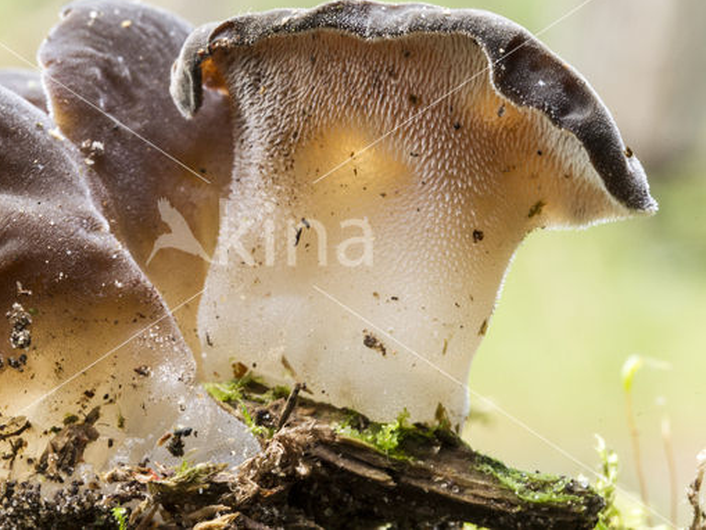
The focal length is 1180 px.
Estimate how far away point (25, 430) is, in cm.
12.0
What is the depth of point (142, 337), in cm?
12.2
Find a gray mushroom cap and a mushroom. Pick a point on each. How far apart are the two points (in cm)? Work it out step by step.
Gray mushroom cap: pixel (404, 20), depth ~ 11.2 cm
Mushroom: pixel (387, 190), depth ~ 12.8 cm
Gap in the image plane ~ 1.5 cm
Depth gap = 12.8 - 11.2 = 1.6 cm
Straight-line distance = sqrt(gap in the image plane**2 + depth gap**2) = sqrt(1.5**2 + 1.6**2) = 2.2 cm
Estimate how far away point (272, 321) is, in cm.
13.1
